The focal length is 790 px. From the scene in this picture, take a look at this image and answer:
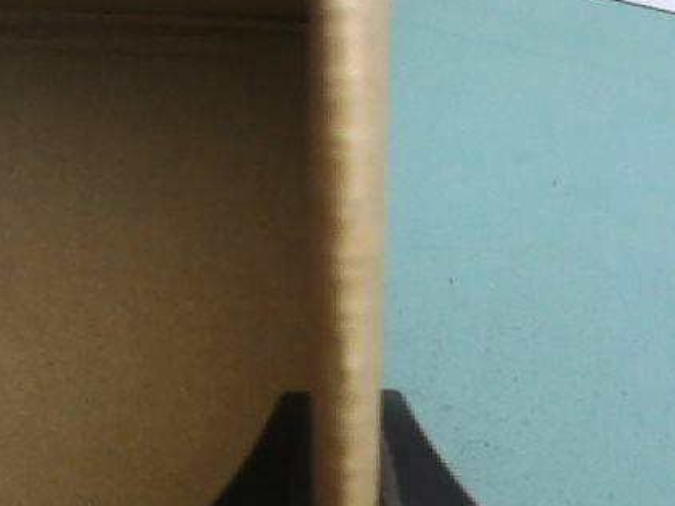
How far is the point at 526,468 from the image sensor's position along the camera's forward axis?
40.7 centimetres

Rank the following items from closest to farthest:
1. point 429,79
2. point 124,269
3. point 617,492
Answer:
point 124,269 < point 617,492 < point 429,79

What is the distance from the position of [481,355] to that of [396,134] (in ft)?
0.458

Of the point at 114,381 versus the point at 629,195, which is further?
the point at 629,195

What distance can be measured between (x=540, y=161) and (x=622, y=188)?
4.9 centimetres

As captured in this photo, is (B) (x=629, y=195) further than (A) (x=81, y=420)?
Yes

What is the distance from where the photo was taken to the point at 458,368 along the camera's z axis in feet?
1.388

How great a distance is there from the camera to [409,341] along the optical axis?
427 millimetres

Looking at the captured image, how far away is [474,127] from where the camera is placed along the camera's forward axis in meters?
0.473

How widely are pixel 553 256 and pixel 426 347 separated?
9.0cm

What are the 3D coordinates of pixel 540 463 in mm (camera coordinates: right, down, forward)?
(103, 107, 408)

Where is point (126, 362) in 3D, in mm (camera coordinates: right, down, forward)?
(-44, 23, 165)

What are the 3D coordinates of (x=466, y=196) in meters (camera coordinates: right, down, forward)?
(0.075, -0.032, 0.458)

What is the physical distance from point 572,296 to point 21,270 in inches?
13.21

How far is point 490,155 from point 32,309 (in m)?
0.345

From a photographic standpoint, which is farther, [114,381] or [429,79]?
[429,79]

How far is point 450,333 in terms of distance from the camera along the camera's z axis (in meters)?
0.430

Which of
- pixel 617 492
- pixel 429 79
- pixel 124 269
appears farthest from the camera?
pixel 429 79

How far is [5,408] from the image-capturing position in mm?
167

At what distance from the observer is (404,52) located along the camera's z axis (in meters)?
0.490

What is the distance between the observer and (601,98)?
18.97 inches

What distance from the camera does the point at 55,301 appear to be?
16.6 cm

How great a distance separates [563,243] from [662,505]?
144 mm
